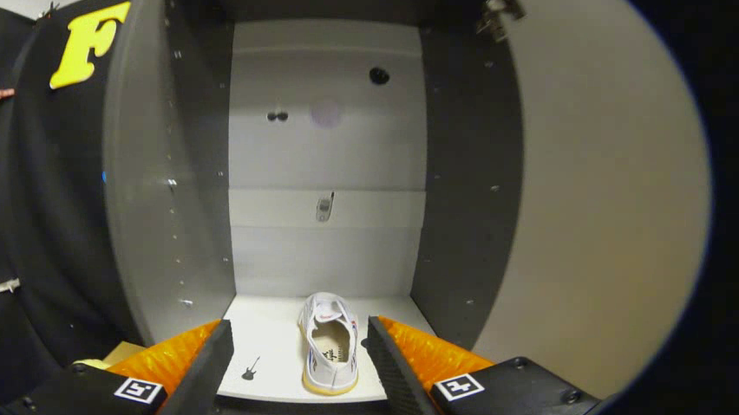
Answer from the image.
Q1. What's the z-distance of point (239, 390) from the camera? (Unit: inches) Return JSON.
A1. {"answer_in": 9.2}

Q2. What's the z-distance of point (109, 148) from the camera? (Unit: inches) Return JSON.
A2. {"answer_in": 5.5}

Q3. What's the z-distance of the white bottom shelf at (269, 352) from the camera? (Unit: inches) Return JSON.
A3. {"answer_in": 12.5}

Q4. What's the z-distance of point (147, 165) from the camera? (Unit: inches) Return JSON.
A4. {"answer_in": 7.5}

